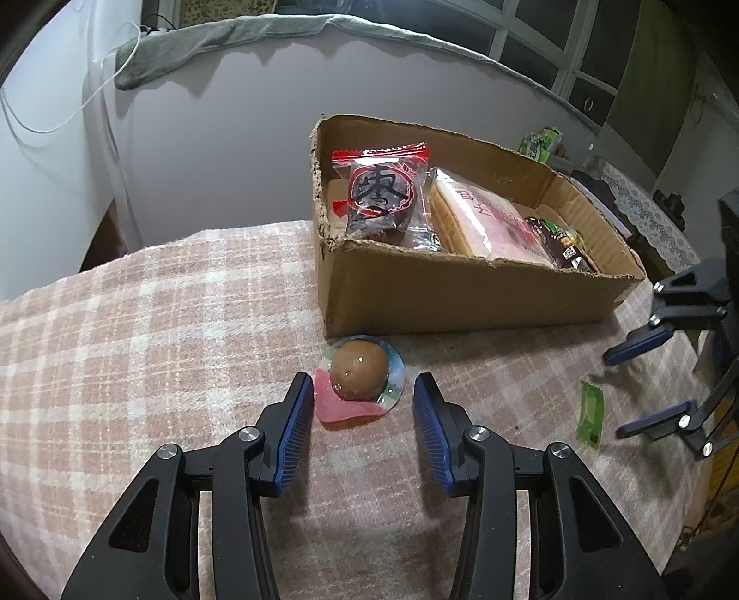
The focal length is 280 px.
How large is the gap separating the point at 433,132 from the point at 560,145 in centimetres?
81.9

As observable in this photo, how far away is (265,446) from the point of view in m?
0.07

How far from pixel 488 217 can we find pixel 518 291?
0.179 ft

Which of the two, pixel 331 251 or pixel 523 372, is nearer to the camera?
pixel 331 251

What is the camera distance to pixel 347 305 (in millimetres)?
121

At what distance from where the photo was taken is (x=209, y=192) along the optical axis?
51.2 cm

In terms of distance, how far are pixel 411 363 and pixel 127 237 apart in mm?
700

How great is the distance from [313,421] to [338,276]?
6.4 cm

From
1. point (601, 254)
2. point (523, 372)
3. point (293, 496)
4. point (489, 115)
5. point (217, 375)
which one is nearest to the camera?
point (293, 496)

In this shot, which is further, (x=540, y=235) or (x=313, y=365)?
(x=540, y=235)

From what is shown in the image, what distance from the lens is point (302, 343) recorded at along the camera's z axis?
14.0 cm

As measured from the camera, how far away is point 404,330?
14.6 cm

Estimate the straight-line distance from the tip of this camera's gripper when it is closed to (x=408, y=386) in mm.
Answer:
23

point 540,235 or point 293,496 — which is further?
point 540,235

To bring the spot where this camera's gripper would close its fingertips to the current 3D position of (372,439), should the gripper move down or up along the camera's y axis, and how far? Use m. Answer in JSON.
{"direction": "down", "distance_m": 0.023}

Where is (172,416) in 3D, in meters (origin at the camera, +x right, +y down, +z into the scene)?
(-0.088, 0.050, 0.103)

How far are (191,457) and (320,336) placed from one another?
0.09m

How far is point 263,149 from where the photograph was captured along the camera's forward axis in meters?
0.49

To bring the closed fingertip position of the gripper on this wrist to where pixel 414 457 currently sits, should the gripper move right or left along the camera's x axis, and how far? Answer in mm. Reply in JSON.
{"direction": "right", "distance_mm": 23}

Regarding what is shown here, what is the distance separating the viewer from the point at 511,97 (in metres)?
0.54

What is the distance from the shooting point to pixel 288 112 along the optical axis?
0.45 metres

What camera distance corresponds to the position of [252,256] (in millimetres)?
170

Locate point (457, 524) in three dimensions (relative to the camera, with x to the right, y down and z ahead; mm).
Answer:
(41, 96, 94)

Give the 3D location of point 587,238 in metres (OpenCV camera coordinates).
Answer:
(0.221, -0.068, 0.211)

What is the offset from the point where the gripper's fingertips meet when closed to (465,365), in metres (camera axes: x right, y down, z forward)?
(0.056, -0.003, 0.017)

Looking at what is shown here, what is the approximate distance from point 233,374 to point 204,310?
0.139 ft

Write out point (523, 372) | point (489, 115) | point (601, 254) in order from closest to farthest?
point (523, 372) → point (601, 254) → point (489, 115)
